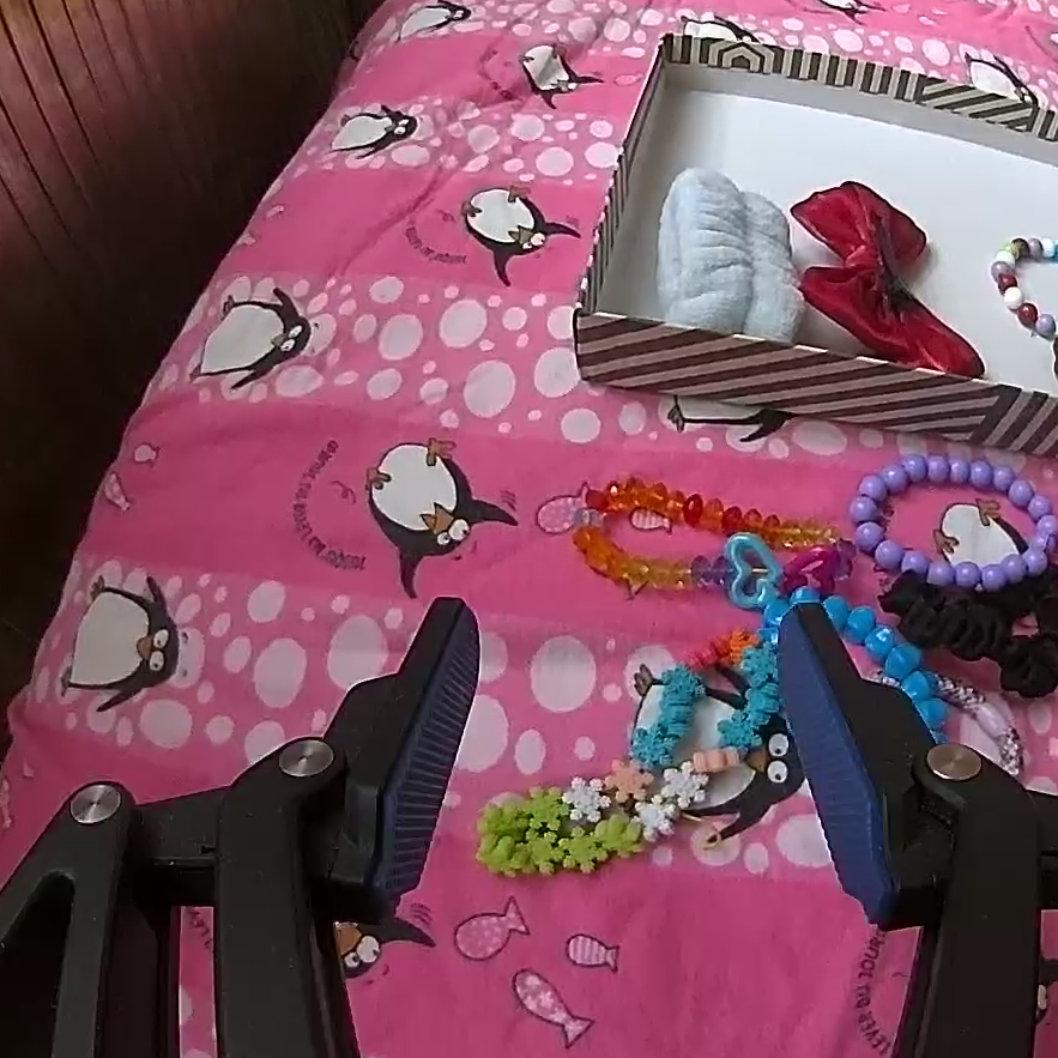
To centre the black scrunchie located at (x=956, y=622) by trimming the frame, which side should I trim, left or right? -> left
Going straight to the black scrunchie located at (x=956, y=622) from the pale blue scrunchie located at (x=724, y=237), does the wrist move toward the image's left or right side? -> right
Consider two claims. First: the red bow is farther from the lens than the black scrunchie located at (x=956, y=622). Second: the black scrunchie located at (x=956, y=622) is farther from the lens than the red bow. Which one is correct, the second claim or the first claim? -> the first claim
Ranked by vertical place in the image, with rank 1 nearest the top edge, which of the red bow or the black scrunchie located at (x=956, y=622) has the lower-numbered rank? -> the red bow
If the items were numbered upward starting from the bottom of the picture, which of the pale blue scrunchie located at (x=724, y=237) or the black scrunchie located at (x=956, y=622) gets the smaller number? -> the black scrunchie
